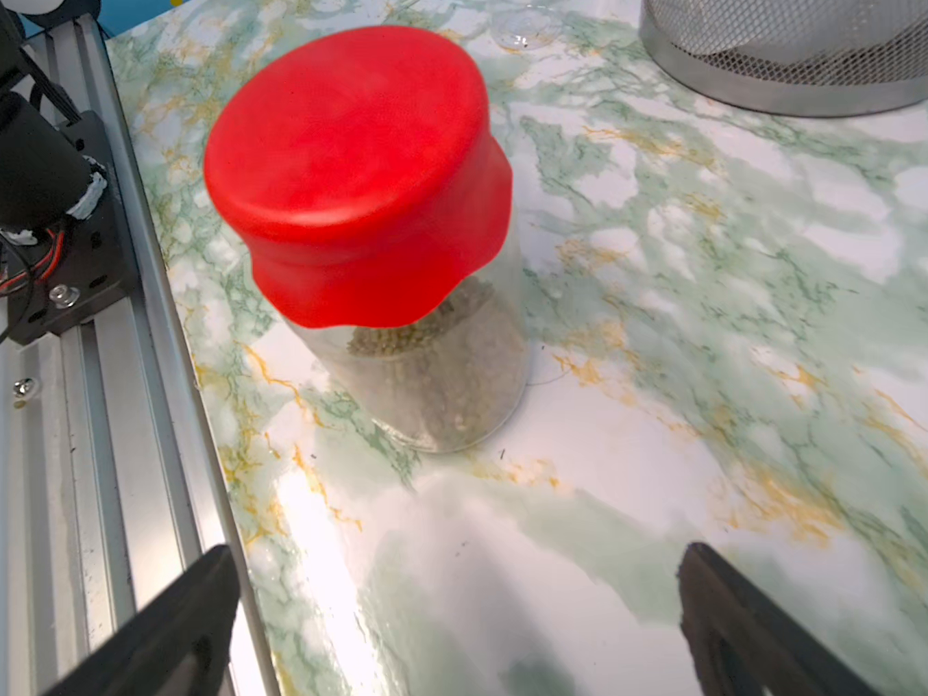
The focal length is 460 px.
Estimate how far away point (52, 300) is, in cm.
25.2
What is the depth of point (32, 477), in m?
0.214
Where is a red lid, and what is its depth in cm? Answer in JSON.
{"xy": [359, 172], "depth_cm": 8.9}
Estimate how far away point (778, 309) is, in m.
0.201
